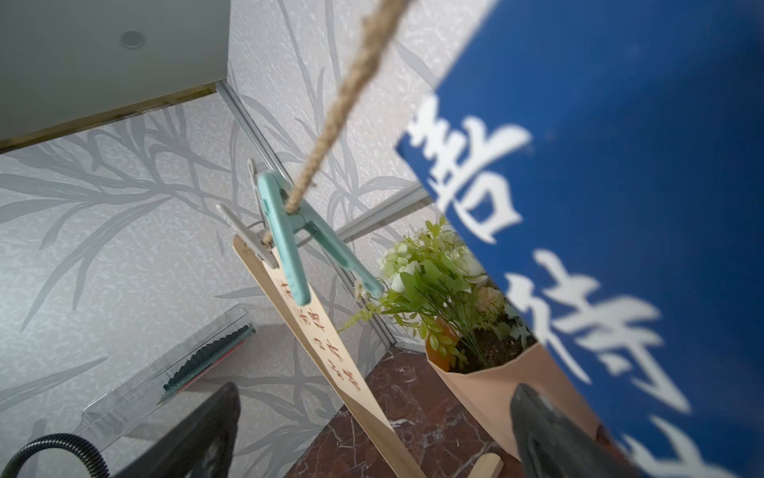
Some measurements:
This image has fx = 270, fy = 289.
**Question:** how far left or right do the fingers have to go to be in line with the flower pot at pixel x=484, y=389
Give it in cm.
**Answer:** right: 13.4 cm

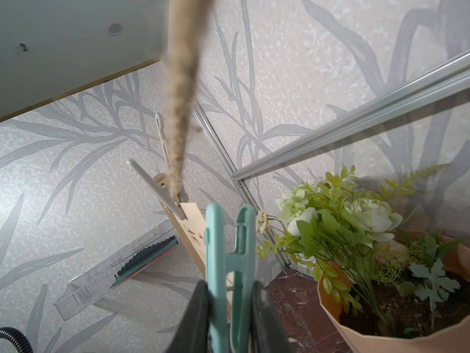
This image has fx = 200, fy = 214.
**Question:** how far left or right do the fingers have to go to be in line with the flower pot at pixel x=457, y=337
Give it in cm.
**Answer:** right: 22.7 cm

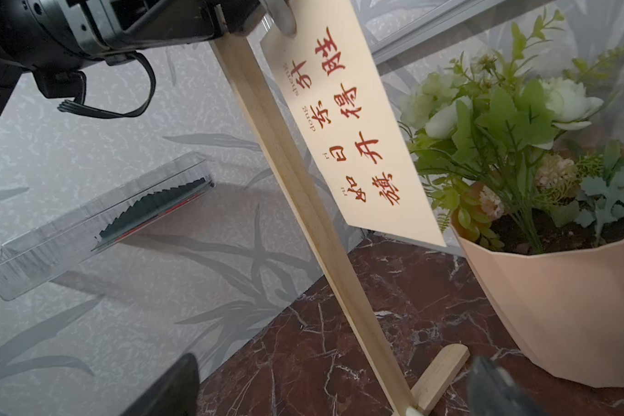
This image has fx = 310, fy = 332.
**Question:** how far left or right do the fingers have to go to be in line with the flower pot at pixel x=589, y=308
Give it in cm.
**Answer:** right: 22.4 cm

